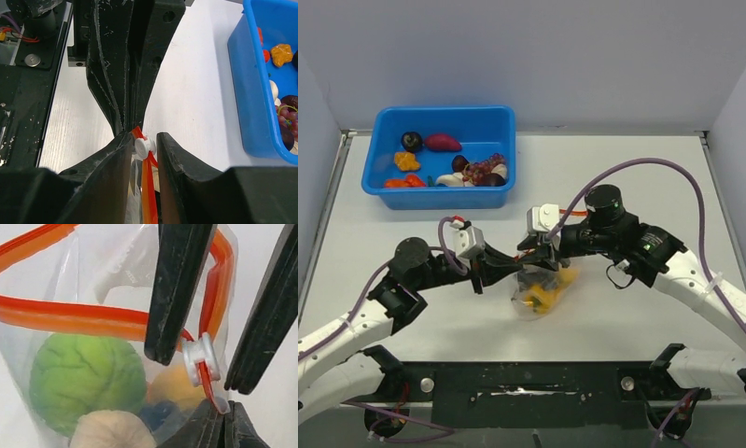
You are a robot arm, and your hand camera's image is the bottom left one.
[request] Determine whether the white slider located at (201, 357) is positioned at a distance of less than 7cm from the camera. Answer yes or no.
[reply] No
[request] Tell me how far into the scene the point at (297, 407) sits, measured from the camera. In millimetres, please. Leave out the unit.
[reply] 407
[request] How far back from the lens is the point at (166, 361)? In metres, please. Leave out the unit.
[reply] 0.12
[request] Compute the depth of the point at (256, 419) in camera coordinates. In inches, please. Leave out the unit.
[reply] 16
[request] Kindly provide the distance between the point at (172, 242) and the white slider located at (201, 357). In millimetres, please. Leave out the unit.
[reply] 37
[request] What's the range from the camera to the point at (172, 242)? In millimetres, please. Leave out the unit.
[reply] 110
